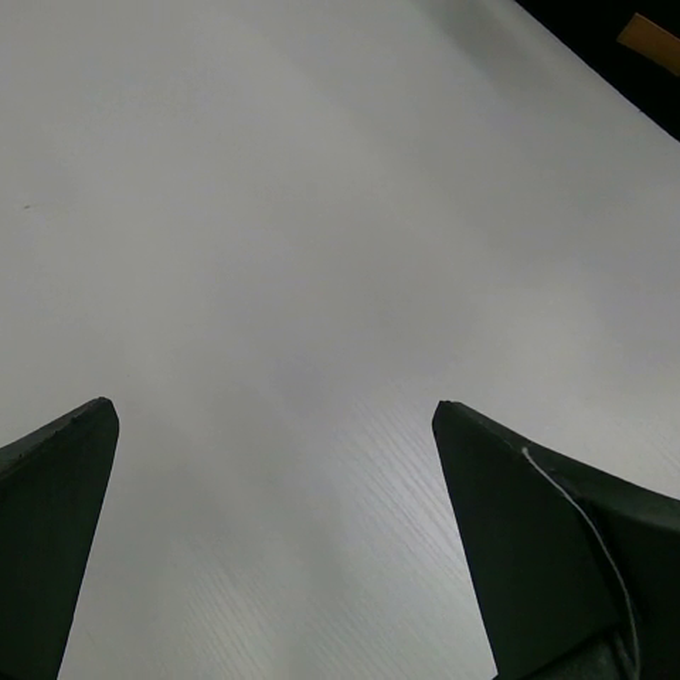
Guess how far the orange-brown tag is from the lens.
37 cm
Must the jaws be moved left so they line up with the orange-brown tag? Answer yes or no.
No
